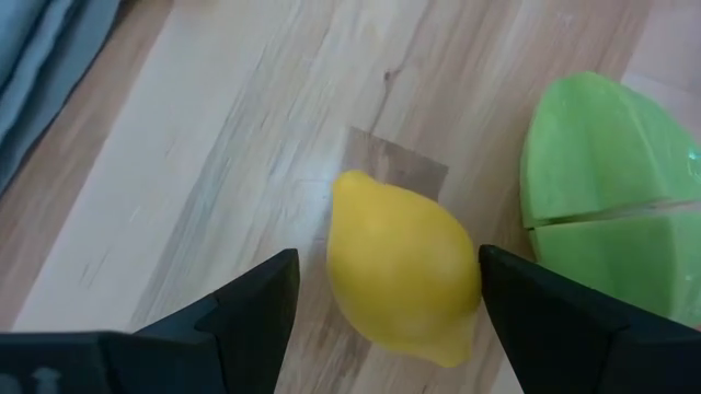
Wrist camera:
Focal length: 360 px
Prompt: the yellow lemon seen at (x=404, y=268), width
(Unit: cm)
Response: 4.5 cm.

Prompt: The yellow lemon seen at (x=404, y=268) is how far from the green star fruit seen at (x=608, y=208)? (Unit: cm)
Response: 5.5 cm.

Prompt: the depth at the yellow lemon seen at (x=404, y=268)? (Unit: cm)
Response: 9.6 cm.

